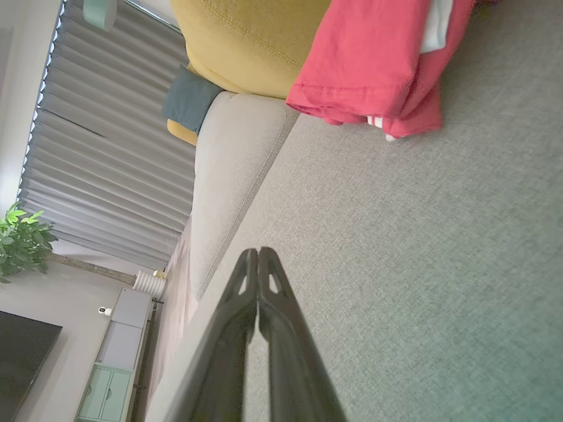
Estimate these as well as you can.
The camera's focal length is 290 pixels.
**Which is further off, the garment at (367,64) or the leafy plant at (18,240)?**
leafy plant

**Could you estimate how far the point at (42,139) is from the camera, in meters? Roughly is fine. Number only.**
3.2

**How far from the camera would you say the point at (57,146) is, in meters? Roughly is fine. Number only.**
3.2

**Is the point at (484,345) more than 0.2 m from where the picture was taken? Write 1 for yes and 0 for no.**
0

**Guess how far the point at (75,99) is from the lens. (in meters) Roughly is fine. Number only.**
3.1

